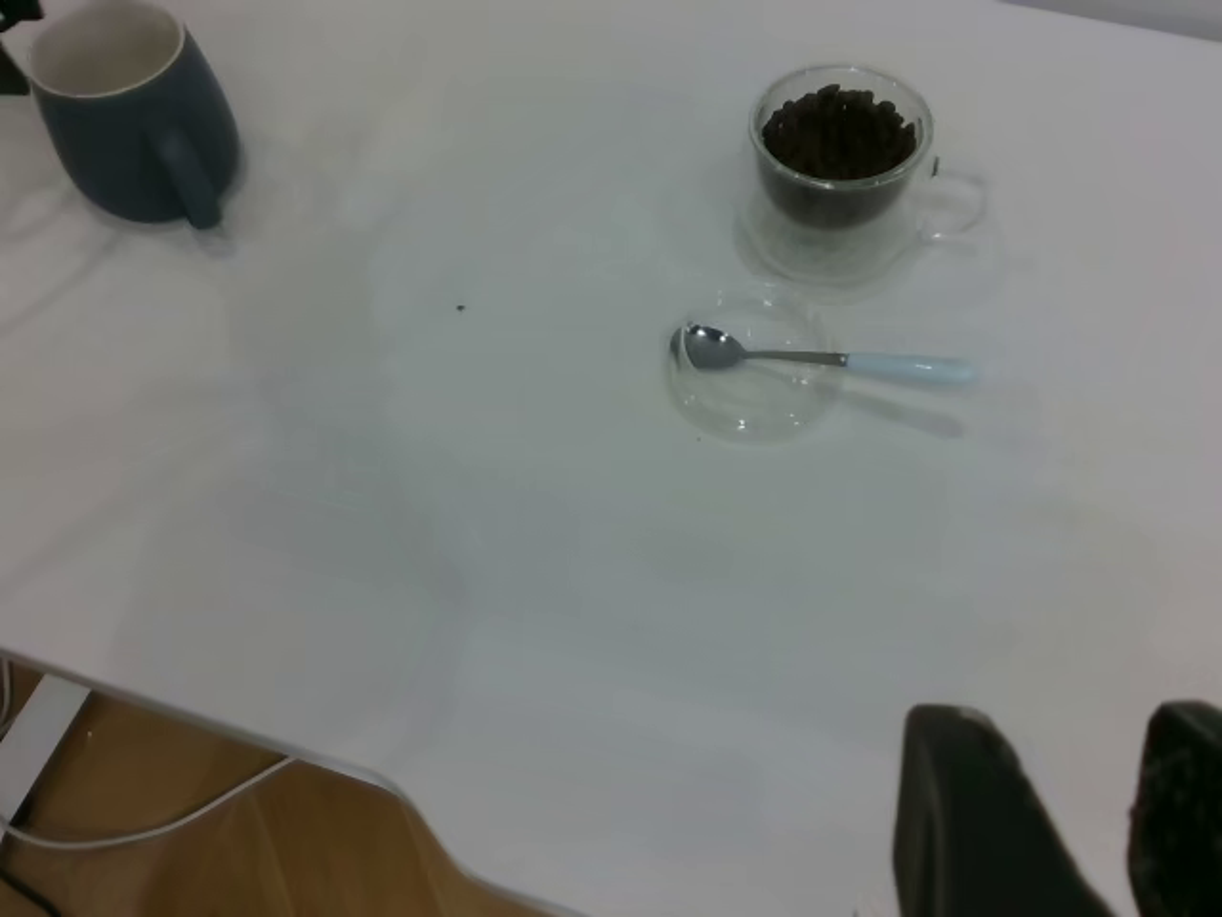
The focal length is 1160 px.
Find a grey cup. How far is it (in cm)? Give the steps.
Pixel: (132, 111)
Endpoints: (57, 156), (218, 86)
Size in pixels = √((218 - 57)² + (156 - 86)²) = 176 px
Actual size ≈ 9.0 cm
Depth = focal length · actual size / size in pixels = 1160 · 9.0 / 176 = 59.3 cm
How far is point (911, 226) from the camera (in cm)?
61.6
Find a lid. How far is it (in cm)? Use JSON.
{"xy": [753, 375], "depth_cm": 57.0}
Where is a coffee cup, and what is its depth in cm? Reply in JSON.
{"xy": [839, 169], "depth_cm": 56.3}
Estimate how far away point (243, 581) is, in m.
0.522
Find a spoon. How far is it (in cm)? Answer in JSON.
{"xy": [823, 358], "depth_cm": 57.4}
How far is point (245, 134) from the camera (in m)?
0.672
